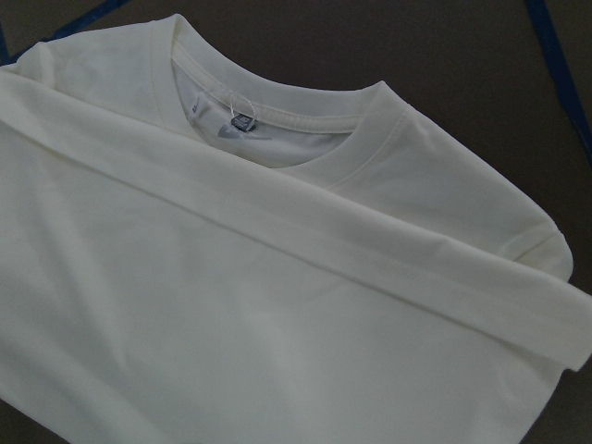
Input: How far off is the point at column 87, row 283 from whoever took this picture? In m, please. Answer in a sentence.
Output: The camera is separated from the point at column 87, row 283 by 0.330 m.
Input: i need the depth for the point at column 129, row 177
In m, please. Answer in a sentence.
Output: The estimated depth of the point at column 129, row 177 from the camera is 0.326 m.
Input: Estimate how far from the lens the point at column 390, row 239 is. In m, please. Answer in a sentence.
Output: The range from the camera to the point at column 390, row 239 is 0.265 m.
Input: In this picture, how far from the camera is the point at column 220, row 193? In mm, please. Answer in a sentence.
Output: The range from the camera to the point at column 220, row 193 is 303 mm.
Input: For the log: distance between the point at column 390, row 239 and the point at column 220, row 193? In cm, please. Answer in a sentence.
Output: The direct distance between the point at column 390, row 239 and the point at column 220, row 193 works out to 12.2 cm.
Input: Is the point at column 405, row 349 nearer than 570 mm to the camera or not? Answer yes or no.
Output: yes
